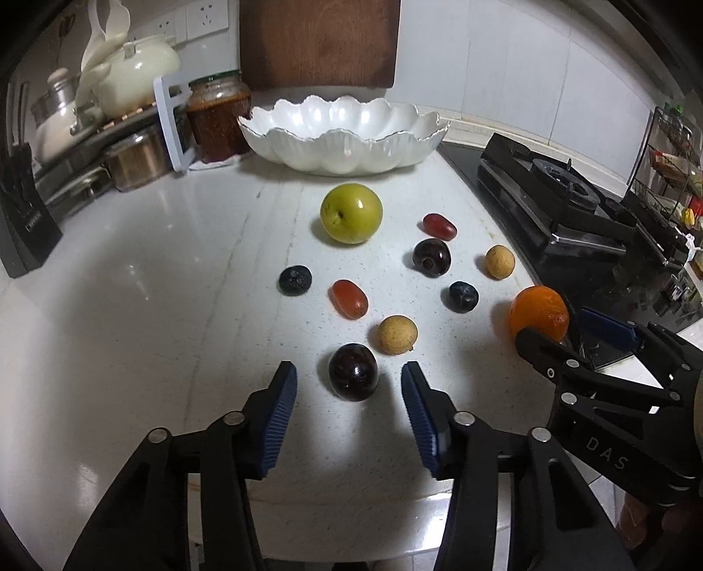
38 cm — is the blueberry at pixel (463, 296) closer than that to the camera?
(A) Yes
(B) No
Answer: A
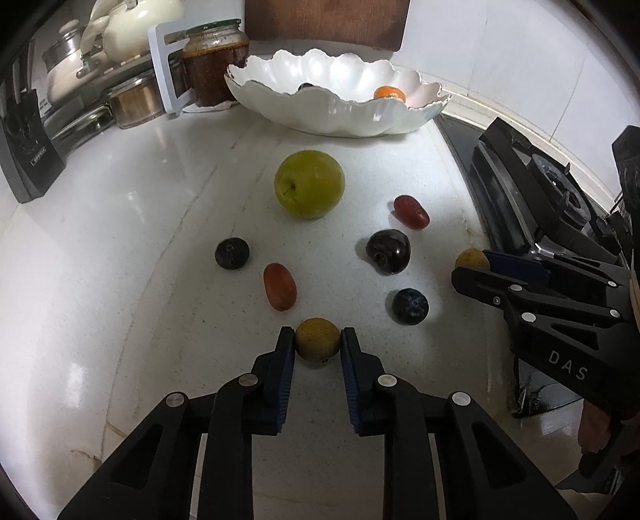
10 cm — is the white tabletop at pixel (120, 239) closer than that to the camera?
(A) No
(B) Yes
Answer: A
